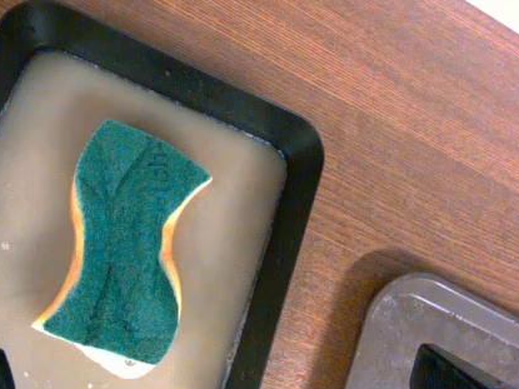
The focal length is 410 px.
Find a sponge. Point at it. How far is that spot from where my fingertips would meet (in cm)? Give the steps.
Where the fingertips would meet: pixel (210, 370), depth ≈ 9.5 cm
Sponge: pixel (124, 245), depth ≈ 21.1 cm
Forward = object depth - fingertip depth = 21.1 - 9.5 = 11.6 cm
Right of the fingertips ≈ -4.6 cm
Down from the fingertips ≈ -2.4 cm
Straight-line distance = √(forward² + right² + down²) = √(11.6² + (-4.6)² + (-2.4)²) = 12.7 cm
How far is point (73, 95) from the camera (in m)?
0.243
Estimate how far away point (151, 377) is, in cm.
23.4
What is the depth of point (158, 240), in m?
0.219
